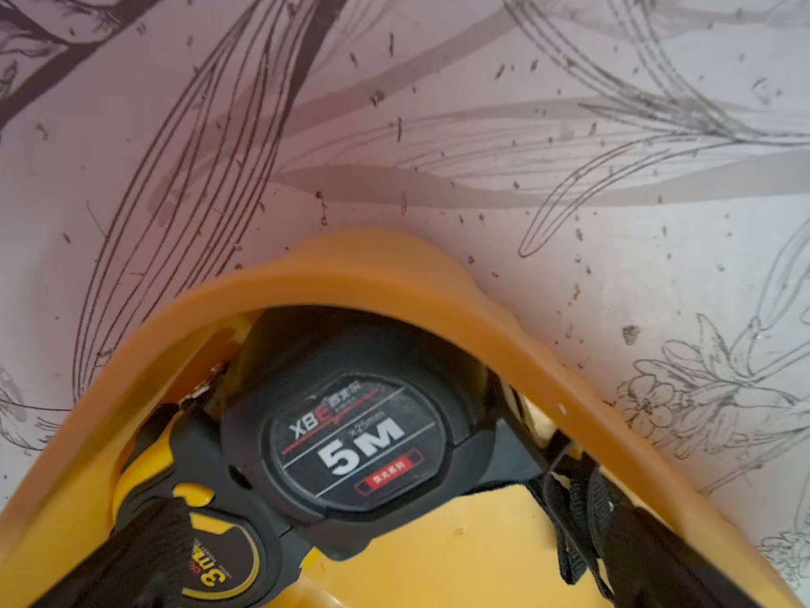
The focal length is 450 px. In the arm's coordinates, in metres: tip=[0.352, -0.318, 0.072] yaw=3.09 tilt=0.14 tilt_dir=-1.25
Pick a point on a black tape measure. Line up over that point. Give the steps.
Black tape measure: at (348, 428)
Spot straight below the gripper: (408, 476)
Offset right in the picture ~ -0.014 m
Offset up in the picture ~ 0.013 m
Picture right, in the arm's axes = (cos(yaw), sin(yaw)) = (cos(3.09), sin(3.09)) = (-0.999, 0.052)
Picture up, in the arm's axes = (-sin(yaw), cos(yaw)) = (-0.052, -0.999)
Move = offset right * picture right + offset up * picture up = -0.014 * (-0.999, 0.052) + 0.013 * (-0.052, -0.999) = (0.013, -0.014) m
Target = tip + move = (0.352, -0.318) + (0.013, -0.014) = (0.365, -0.332) m
Distance to move = sqrt(0.013**2 + (-0.014)**2) = 0.019 m
Already lined up (within 0.02 m)? 0.019 < 0.02, so yes
